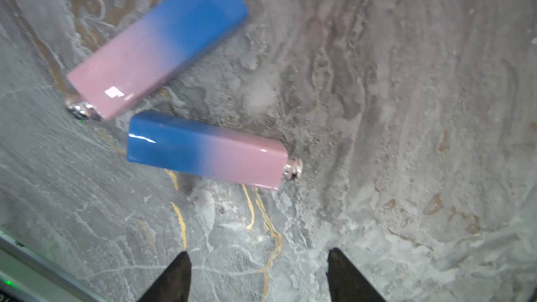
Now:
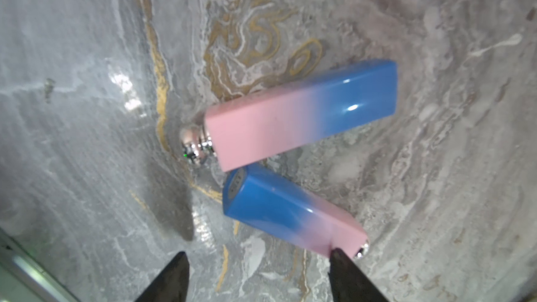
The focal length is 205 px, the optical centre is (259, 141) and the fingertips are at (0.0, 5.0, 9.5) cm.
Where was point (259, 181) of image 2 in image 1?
[142, 120]
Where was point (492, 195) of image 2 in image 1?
[465, 81]
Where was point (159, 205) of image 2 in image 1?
[98, 176]
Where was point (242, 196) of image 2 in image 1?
[134, 139]
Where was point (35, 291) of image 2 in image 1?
[41, 272]
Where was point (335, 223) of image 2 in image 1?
[241, 146]
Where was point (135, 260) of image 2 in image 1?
[99, 230]
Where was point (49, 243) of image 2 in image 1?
[28, 227]
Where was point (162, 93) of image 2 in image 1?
[56, 73]
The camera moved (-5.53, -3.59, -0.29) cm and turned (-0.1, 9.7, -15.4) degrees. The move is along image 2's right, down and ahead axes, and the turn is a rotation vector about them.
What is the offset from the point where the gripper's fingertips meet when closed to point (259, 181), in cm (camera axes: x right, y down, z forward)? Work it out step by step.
In image 1: (142, 120)
Lens distortion: small
Without the rotation = (142, 120) rotated by (0.1, -9.7, 15.4) degrees = (103, 78)
Shift in x = 103 − 259 = -156 px
Pixels from centre = 103 − 259 = -156 px
Depth = (focal length × move right − pixels from centre × move ahead) / shift = (205 × (-5.53) − (-156) × (-0.29)) / (-156) = (-1133.65 − 45.24) / (-156) = -1178.89 / (-156) = 7.6 cm
Right of the camera = (x − centre x) × depth / focal length = (259 − 259) × 7.6 / 205 = 0.0 cm
Down from the camera = (y − centre y) × depth / focal length = (181 − 141) × 7.6 / 205 = 1.5 cm
From the fingertips = (right, down, depth) − fingertips = (0.0, 1.5, 7.6) − (0.0, 5.0, 9.5) = (0.0, -3.5, -1.9) cm
Between the fingers? no
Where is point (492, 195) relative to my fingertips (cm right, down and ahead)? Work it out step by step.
In image 1: (465, 81)
Lens distortion: small
Without the rotation = (465, 81) rotated by (0.1, -9.7, 15.4) degrees = (412, 134)
Shift in x = 412 − 492 = -80 px
Pixels from centre = 412 − 259 = 153 px
Depth = (focal length × move right − pixels from centre × move ahead) / shift = (205 × (-5.53) − 153 × (-0.29)) / (-80) = (-1133.65 − (-44.37)) / (-80) = -1089.28 / (-80) = 13.6 cm
Right of the camera ≈ 15.5 cm
Down from the camera ≈ 3.3 cm
From the fingertips = (right, down, depth) − fingertips = (15.5, 3.3, 13.6) − (0.0, 5.0, 9.5) = (15.5, -1.7, 4.1) cm
Between the fingers? no
